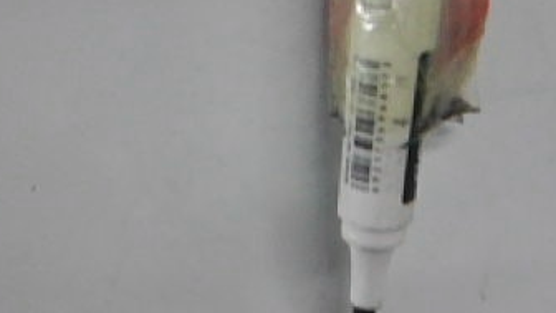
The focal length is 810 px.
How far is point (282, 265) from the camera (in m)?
0.178
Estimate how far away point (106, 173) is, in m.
0.170
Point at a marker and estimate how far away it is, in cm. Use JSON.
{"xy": [404, 45], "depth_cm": 13.7}
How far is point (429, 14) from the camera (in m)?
0.136
